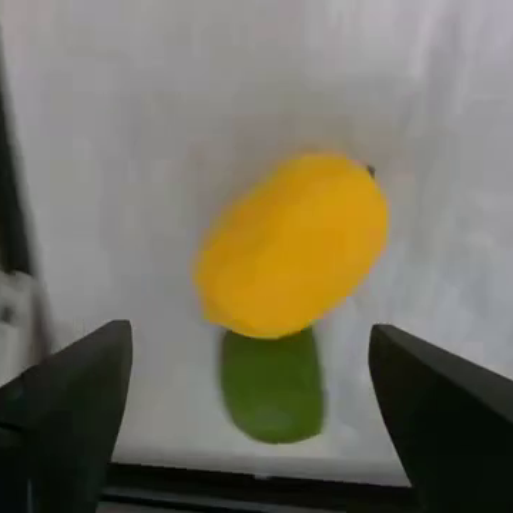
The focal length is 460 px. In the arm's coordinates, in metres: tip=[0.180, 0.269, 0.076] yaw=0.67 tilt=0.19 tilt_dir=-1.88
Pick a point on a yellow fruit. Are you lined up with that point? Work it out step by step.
Yellow fruit: pixel (297, 241)
Spot straight below the gripper: (265, 274)
Offset right in the image ≈ 0.009 m
Offset up in the image ≈ 0.010 m
Image right, in the arm's axes = (cos(yaw), sin(yaw)) = (cos(0.67), sin(0.67)) = (0.784, 0.621)
Image up, in the arm's axes = (-sin(yaw), cos(yaw)) = (-0.621, 0.784)
Move = offset right * image right + offset up * image up = 0.009 * (0.784, 0.621) + 0.010 * (-0.621, 0.784) = (0.001, 0.013) m
New position = tip + move = (0.180, 0.269) + (0.001, 0.013) = (0.181, 0.282) m
Distance to move = sqrt(0.001^2 + 0.013^2) = 0.013 m
Lined up (within 0.02 m)? 0.013 < 0.02, so yes
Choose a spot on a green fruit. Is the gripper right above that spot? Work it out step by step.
Green fruit: pixel (271, 368)
Spot straight below the gripper: (265, 274)
Offset right in the image ≈ 0.004 m
Offset up in the image ≈ -0.043 m
Image right, in the arm's axes = (cos(yaw), sin(yaw)) = (cos(0.67), sin(0.67)) = (0.784, 0.621)
Image up, in the arm's axes = (-sin(yaw), cos(yaw)) = (-0.621, 0.784)
Move = offset right * image right + offset up * image up = 0.004 * (0.784, 0.621) + (-0.043) * (-0.621, 0.784) = (0.030, -0.031) m
New position = tip + move = (0.180, 0.269) + (0.030, -0.031) = (0.210, 0.238) m
Distance to move = sqrt(0.030^2 + (-0.031)^2) = 0.043 m
Lined up (within 0.02 m)? 0.043 >= 0.02, so no
